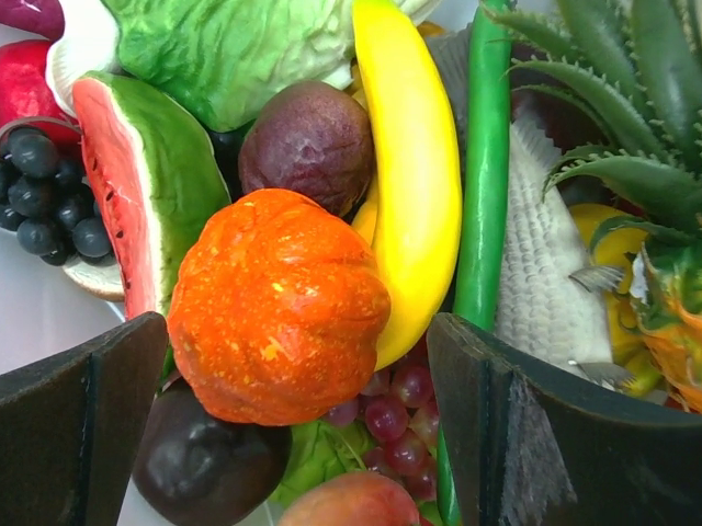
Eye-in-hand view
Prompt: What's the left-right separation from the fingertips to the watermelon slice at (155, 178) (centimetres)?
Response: Close to 5.3 cm to the left.

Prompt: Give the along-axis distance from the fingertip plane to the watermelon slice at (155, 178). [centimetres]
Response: It's 5.9 cm.

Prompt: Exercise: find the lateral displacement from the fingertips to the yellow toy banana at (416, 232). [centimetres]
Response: 4.3 cm to the right or so.

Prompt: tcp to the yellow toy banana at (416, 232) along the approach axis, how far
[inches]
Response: Looks like 1.5 in.

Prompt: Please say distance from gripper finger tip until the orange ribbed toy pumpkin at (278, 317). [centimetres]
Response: I estimate 1.5 cm.

